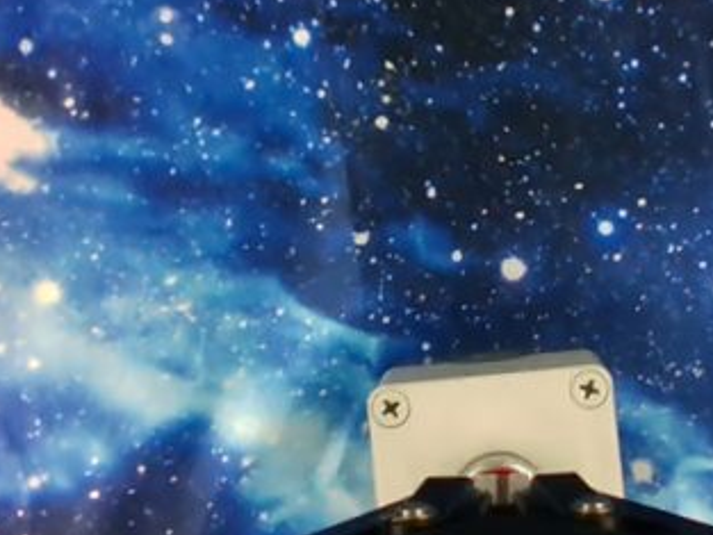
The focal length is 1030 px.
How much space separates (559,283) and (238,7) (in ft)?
0.493

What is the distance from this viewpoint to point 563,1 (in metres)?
0.358

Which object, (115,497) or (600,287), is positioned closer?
(600,287)

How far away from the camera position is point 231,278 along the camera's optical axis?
377 millimetres

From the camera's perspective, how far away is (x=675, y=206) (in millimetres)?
354

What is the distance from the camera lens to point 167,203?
1.243 ft

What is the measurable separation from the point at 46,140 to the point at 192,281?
0.072 m

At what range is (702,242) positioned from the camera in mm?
353

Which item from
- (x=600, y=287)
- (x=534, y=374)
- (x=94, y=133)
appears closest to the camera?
(x=534, y=374)

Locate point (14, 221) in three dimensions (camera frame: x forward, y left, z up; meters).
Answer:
(0.386, 0.119, 0.016)

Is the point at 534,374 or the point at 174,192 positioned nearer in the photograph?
the point at 534,374

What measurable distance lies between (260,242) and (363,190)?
0.134 feet

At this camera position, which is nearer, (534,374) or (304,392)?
(534,374)

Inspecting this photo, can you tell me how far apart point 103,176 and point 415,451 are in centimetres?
16.1

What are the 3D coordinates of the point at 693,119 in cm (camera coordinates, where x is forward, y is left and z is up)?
(35.4, -12.0, 5.3)

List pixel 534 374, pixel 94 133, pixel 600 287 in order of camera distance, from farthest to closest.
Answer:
pixel 94 133
pixel 600 287
pixel 534 374

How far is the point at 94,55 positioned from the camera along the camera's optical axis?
0.381 meters

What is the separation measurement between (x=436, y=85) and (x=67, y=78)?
0.130 m

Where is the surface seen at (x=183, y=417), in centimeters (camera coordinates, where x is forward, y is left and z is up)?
(38.0, 6.0, -5.3)

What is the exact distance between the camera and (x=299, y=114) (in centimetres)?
37.2

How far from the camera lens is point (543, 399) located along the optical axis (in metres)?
0.289

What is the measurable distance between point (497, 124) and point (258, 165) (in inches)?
3.40

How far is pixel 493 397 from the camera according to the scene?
0.291m
